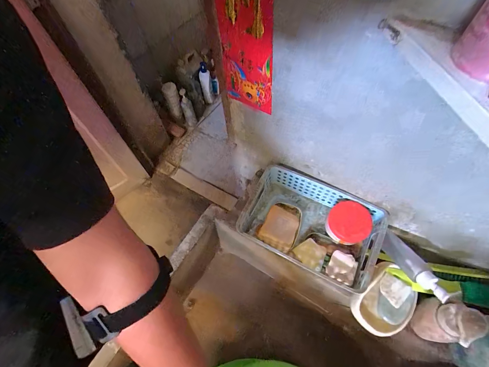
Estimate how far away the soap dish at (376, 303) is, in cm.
45.3
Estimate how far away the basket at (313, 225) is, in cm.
54.6
